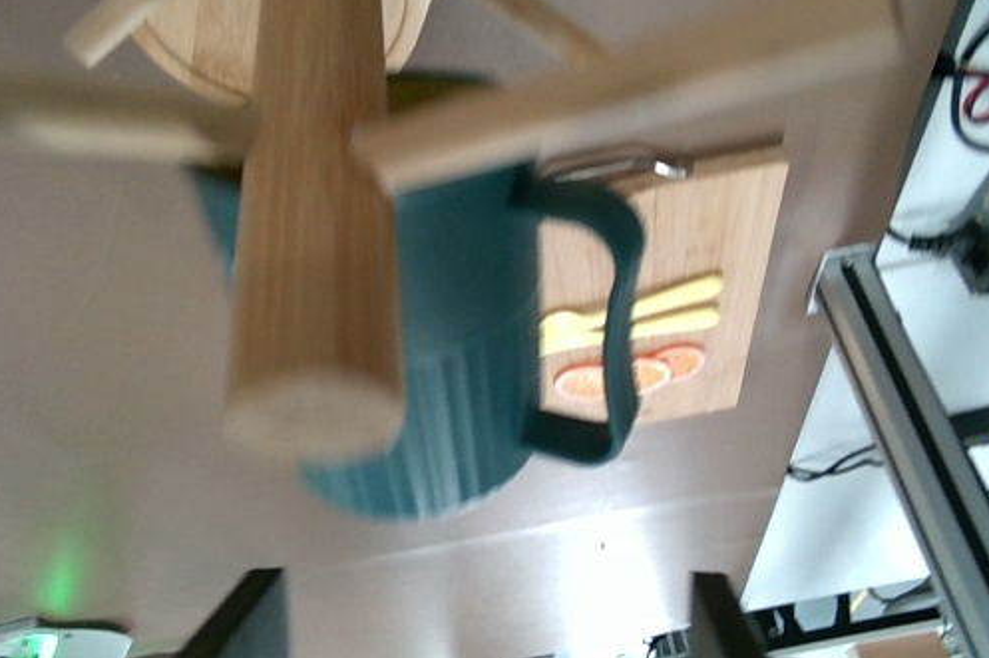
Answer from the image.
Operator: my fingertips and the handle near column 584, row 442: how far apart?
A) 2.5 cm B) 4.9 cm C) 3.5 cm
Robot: B
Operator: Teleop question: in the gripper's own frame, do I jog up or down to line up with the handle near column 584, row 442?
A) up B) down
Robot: A
